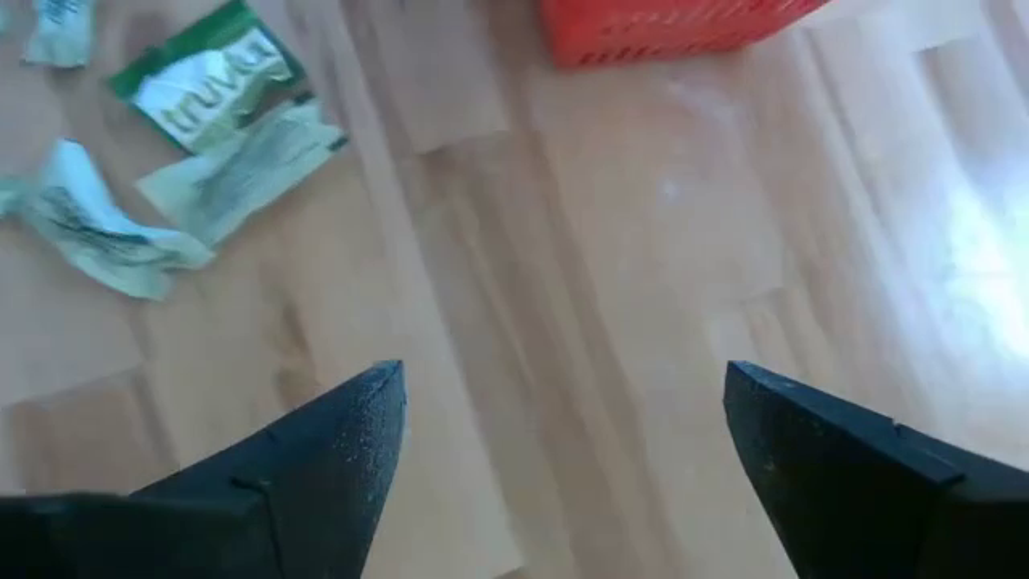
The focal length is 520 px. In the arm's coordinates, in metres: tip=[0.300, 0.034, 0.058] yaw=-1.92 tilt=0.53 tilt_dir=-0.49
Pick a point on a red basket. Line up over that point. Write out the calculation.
Red basket: pixel (602, 31)
Where the gripper would land: (535, 378)
Gap right in the picture ~ 0.018 m
Gap up in the picture ~ 0.110 m
Picture right, in the arm's axes = (cos(yaw), sin(yaw)) = (cos(-1.92), sin(-1.92)) = (-0.342, -0.940)
Picture up, in the arm's axes = (-sin(yaw), cos(yaw)) = (0.940, -0.342)
Move = gap right * picture right + gap up * picture up = 0.018 * (-0.342, -0.940) + 0.110 * (0.940, -0.342) = (0.097, -0.055) m
Target = tip + move = (0.300, 0.034) + (0.097, -0.055) = (0.397, -0.021) m
Length of the move = sqrt(0.097**2 + (-0.055)**2) = 0.112 m
Lined up already (within 0.02 m)? 0.112 >= 0.02, so no
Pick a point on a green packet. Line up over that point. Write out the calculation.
Green packet: pixel (198, 81)
Where the gripper would land: (535, 378)
Gap right in the picture ~ -0.112 m
Gap up in the picture ~ 0.094 m
Picture right, in the arm's axes = (cos(yaw), sin(yaw)) = (cos(-1.92), sin(-1.92)) = (-0.342, -0.940)
Picture up, in the arm's axes = (-sin(yaw), cos(yaw)) = (0.940, -0.342)
Move = gap right * picture right + gap up * picture up = -0.112 * (-0.342, -0.940) + 0.094 * (0.940, -0.342) = (0.127, 0.073) m
Target = tip + move = (0.300, 0.034) + (0.127, 0.073) = (0.427, 0.107) m
Length of the move = sqrt(0.127**2 + 0.073**2) = 0.146 m
Lined up already (within 0.02 m)? 0.146 >= 0.02, so no
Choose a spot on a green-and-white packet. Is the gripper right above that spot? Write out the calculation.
Green-and-white packet: pixel (58, 47)
Where the gripper would land: (535, 378)
Gap right in the picture ~ -0.158 m
Gap up in the picture ~ 0.105 m
Picture right, in the arm's axes = (cos(yaw), sin(yaw)) = (cos(-1.92), sin(-1.92)) = (-0.342, -0.940)
Picture up, in the arm's axes = (-sin(yaw), cos(yaw)) = (0.940, -0.342)
Move = gap right * picture right + gap up * picture up = -0.158 * (-0.342, -0.940) + 0.105 * (0.940, -0.342) = (0.153, 0.113) m
Target = tip + move = (0.300, 0.034) + (0.153, 0.113) = (0.453, 0.147) m
Length of the move = sqrt(0.153**2 + 0.113**2) = 0.190 m
Lined up (within 0.02 m)? 0.190 >= 0.02, so no
